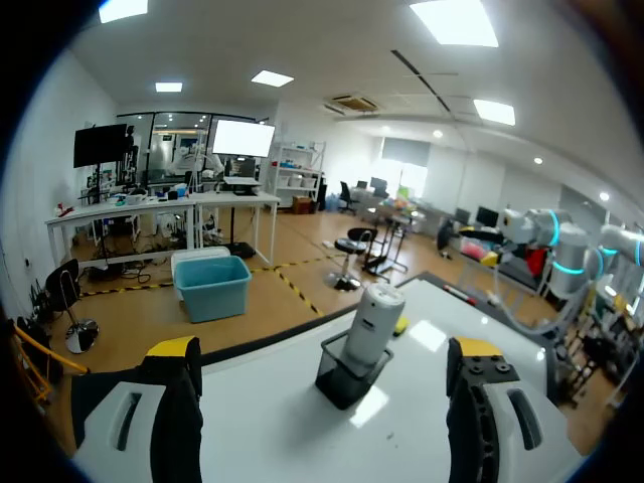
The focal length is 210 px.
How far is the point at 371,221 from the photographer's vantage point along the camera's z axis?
4926 mm

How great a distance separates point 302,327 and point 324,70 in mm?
3281

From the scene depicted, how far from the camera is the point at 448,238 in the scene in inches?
148.34

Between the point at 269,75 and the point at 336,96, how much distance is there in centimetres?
134.2

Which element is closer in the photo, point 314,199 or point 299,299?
point 299,299

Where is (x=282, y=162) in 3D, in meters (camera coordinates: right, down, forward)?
(-0.968, -1.868, 4.255)

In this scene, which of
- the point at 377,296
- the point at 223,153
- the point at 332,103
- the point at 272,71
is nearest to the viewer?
the point at 377,296

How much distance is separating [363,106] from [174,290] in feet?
14.171

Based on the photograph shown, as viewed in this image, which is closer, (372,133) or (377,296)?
(377,296)

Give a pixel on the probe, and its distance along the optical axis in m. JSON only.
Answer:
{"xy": [372, 320], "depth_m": 0.209}

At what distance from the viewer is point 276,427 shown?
20.9 centimetres

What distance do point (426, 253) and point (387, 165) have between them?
268.3cm

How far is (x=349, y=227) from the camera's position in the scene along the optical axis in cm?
426.2

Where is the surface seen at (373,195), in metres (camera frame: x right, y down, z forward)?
(1.190, -1.371, 5.254)

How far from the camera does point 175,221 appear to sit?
2.423m

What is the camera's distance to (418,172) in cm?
456.8

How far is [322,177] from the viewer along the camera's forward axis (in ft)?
16.745

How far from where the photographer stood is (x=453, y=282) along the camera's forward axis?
107.74 inches
